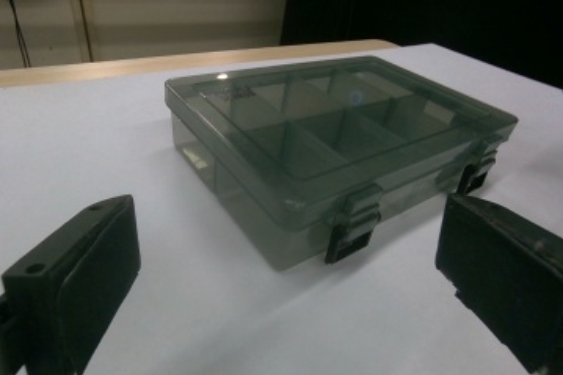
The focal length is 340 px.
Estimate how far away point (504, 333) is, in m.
0.07
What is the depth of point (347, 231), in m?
0.15
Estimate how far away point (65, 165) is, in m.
0.21
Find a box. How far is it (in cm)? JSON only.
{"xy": [337, 134], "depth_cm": 22.7}
